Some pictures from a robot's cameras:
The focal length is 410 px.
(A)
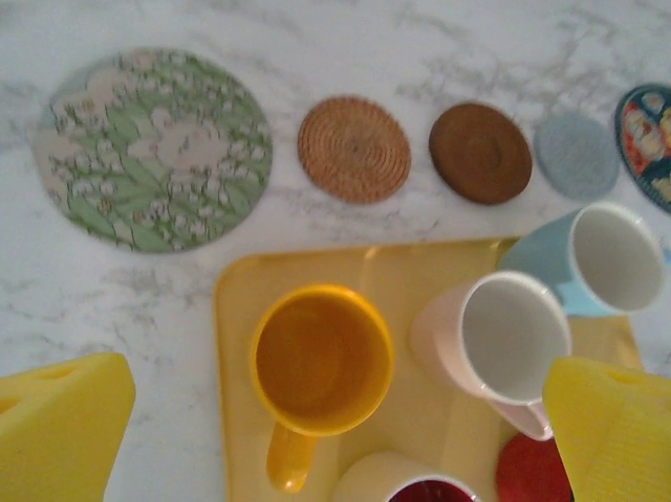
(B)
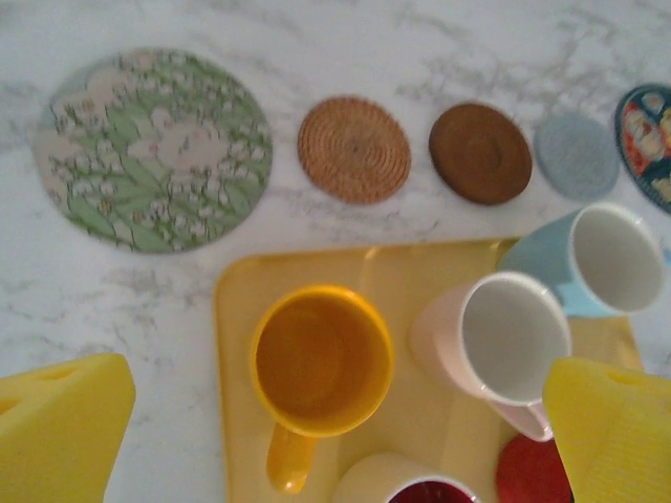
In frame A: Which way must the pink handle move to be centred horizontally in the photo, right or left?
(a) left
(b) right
(a) left
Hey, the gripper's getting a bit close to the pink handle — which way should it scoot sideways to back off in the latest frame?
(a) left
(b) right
(a) left
